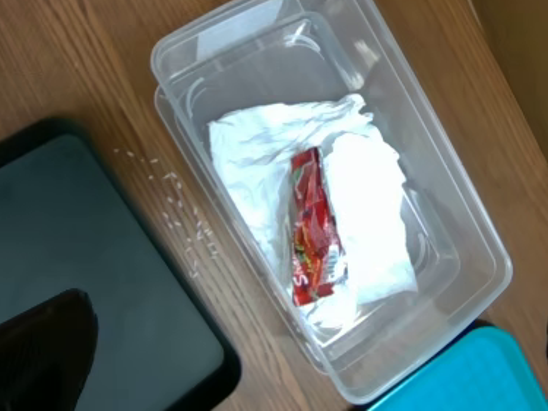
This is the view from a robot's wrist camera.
tool tip to the red wrapper, distance please
Report lengths in m. Answer: 0.321 metres
